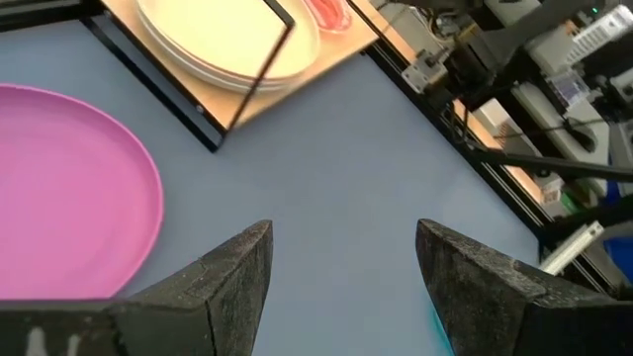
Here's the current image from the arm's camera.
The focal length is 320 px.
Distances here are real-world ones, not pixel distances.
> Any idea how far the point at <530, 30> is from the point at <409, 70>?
20.8 centimetres.
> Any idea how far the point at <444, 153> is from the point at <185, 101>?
47.0 centimetres.
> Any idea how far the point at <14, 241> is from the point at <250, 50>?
28.4 centimetres.
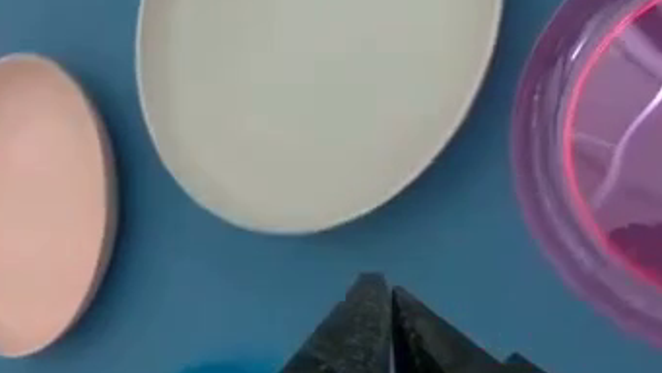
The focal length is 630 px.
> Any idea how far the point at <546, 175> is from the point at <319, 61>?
11.8 centimetres.
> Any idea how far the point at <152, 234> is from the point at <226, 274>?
6.0 centimetres.
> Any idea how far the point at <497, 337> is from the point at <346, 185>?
9.0 centimetres.
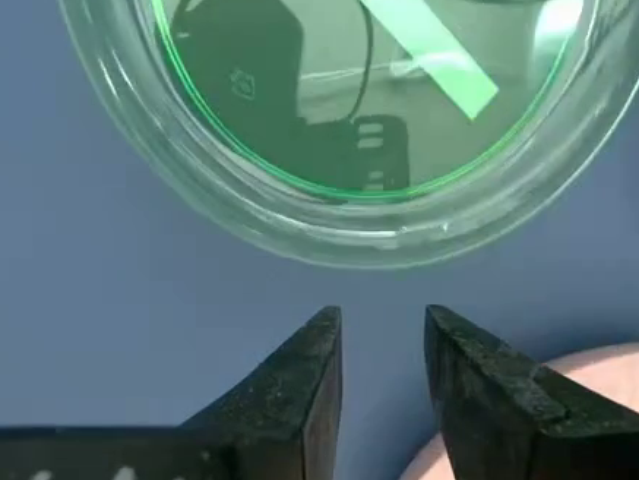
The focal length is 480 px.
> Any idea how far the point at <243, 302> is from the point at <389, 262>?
4.8 centimetres.
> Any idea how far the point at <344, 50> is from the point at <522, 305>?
10.9 centimetres.
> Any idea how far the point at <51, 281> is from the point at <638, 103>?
18.8 centimetres.
